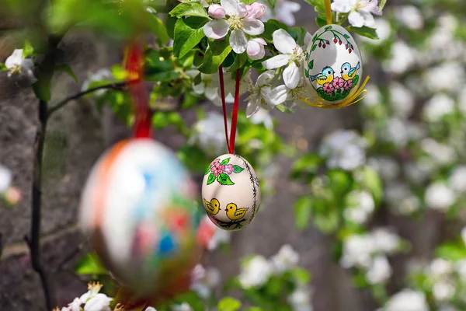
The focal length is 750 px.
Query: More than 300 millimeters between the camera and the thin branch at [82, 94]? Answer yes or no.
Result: yes
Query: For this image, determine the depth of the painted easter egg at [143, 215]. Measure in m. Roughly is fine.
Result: approximately 0.32 meters
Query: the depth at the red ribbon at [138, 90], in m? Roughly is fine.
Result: approximately 0.33 meters
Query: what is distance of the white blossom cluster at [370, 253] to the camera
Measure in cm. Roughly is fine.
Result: approximately 81 centimeters
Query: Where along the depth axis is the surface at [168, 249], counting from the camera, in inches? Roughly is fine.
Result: approximately 13 inches
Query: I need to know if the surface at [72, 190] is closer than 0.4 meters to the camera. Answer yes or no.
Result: no
